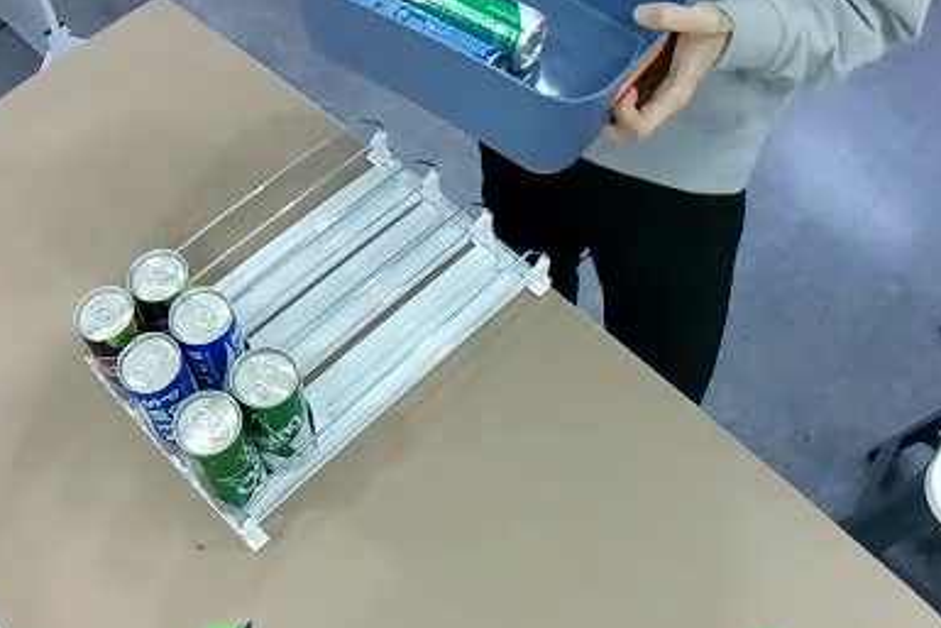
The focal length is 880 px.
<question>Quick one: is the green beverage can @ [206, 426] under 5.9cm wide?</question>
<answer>Yes.</answer>
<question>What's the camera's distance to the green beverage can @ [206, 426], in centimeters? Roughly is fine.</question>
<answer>It's roughly 62cm from the lens.</answer>
